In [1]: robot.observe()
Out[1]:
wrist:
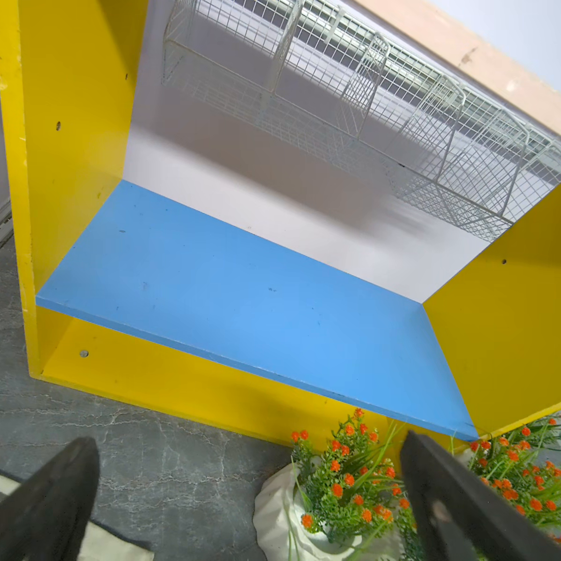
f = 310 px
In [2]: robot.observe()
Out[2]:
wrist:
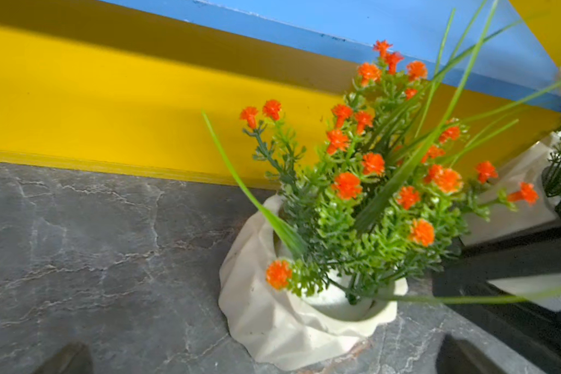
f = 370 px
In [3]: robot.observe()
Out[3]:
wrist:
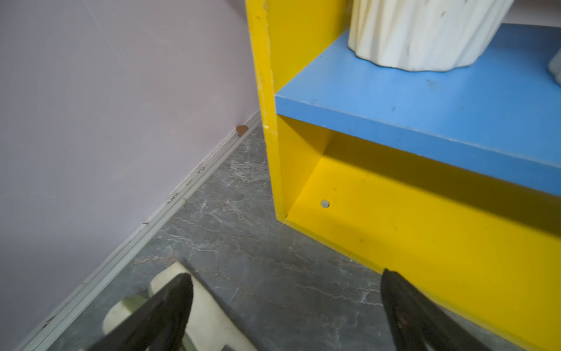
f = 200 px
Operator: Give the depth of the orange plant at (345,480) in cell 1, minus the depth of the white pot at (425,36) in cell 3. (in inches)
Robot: 5.8 in
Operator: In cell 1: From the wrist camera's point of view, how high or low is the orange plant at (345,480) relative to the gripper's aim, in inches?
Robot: 6.8 in down
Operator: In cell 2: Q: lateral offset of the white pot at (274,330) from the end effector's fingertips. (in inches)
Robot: 0.4 in right
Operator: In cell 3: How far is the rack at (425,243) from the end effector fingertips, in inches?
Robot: 6.5 in
